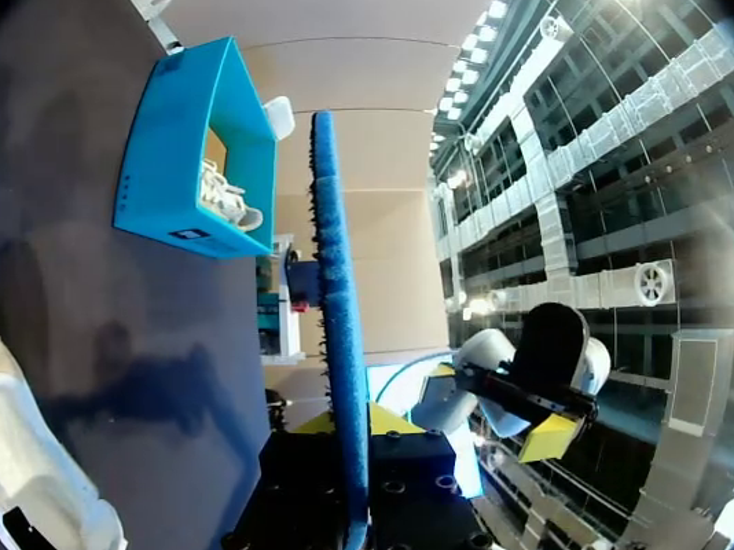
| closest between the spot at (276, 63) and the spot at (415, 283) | spot at (276, 63) |
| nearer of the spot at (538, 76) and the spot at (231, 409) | spot at (231, 409) |
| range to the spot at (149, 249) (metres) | 0.35 |
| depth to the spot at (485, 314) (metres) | 7.33 |
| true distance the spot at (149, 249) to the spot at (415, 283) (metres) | 2.26 |
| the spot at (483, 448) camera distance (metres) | 6.44 |
